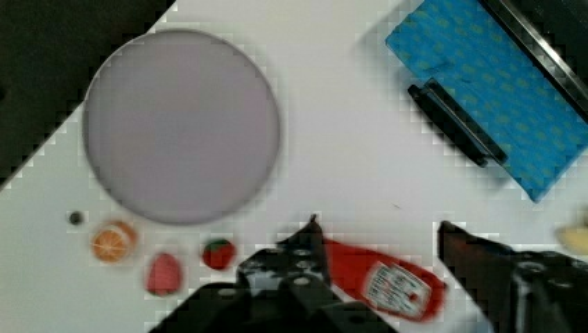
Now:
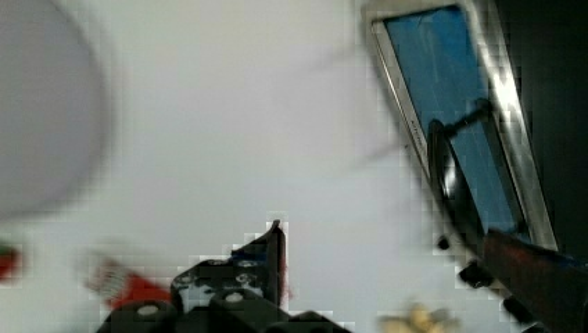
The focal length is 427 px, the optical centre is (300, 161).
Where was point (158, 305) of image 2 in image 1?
on the gripper
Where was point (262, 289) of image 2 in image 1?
on the gripper
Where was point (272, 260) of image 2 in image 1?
on the gripper
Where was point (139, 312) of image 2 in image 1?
on the gripper
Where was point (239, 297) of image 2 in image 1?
on the gripper
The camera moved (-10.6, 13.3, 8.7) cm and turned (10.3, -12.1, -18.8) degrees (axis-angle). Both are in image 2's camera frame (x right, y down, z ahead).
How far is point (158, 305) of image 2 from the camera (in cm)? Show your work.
Match in image 1: it moves with the camera, so can't triangulate
Depth ~ 9.6 cm
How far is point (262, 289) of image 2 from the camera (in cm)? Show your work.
Match in image 1: it moves with the camera, so can't triangulate
Depth ~ 11.2 cm
